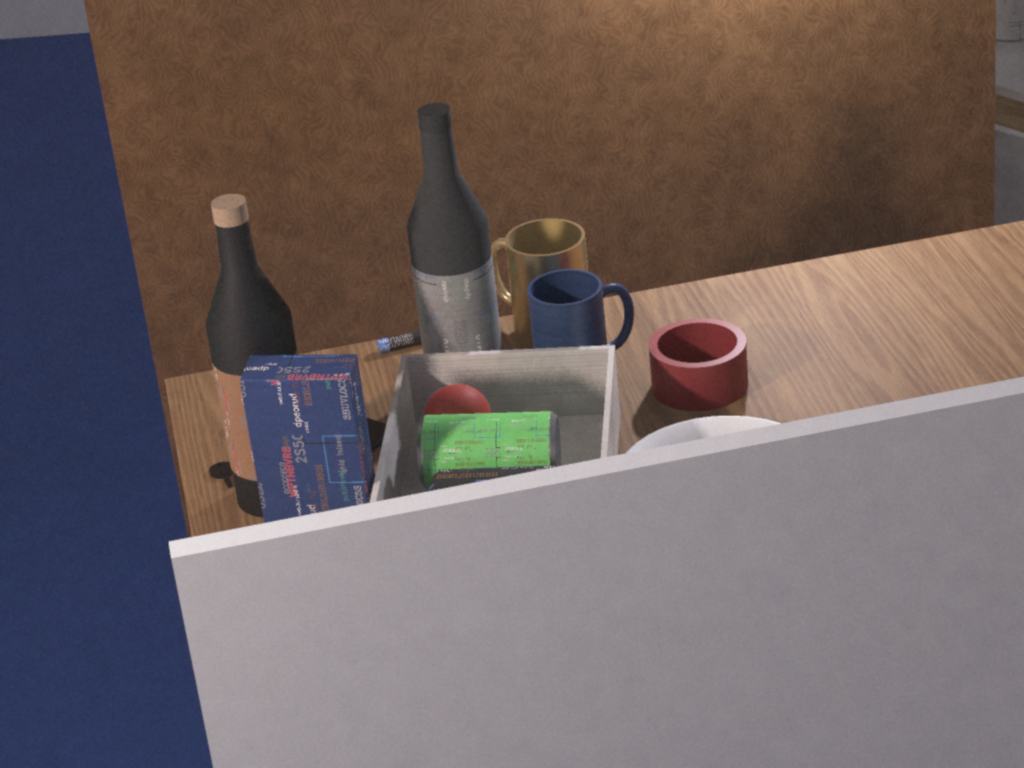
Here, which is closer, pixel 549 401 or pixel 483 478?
pixel 483 478

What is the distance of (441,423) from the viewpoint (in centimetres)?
217.1

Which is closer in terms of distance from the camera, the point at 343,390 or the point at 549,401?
the point at 343,390

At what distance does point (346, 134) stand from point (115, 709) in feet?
3.904

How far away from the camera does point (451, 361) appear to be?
2300 millimetres

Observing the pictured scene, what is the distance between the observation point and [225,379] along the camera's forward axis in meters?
2.160

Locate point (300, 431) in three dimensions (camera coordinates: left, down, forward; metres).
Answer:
(0.180, 0.040, 2.091)

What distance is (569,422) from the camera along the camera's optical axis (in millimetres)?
2312

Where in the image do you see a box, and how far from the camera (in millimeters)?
(307, 433), 2091 millimeters

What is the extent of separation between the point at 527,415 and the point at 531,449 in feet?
0.118

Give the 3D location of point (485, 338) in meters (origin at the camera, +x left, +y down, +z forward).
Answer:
(0.025, -0.043, 2.317)

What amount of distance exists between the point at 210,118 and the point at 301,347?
297 mm

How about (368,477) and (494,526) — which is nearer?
(494,526)

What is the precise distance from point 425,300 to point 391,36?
16.32 inches

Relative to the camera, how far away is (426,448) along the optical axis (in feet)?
7.089

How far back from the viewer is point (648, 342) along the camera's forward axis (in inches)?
95.77

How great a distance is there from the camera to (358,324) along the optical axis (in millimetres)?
2753

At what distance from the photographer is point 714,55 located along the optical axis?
268.0cm
